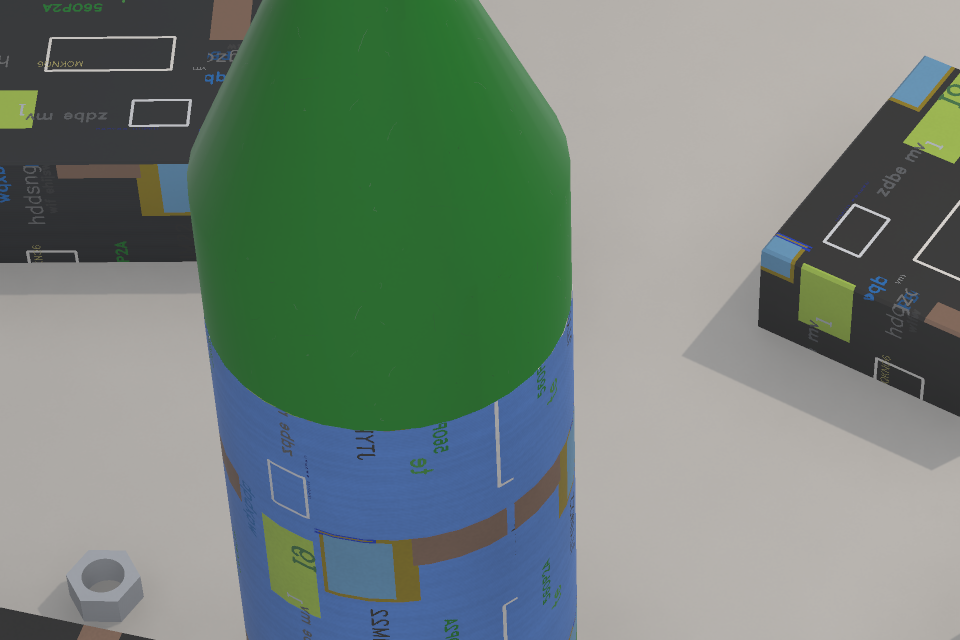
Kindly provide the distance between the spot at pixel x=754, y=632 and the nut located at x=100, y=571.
about 0.162 metres
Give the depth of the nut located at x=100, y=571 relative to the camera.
about 0.820 metres
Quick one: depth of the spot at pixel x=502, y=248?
about 0.632 metres
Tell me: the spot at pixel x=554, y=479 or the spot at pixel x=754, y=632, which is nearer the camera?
the spot at pixel x=554, y=479
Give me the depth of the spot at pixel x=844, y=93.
about 0.935 metres
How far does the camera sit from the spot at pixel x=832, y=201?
about 0.863 metres
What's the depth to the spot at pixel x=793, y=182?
about 0.912 metres
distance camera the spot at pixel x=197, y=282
about 0.892 metres
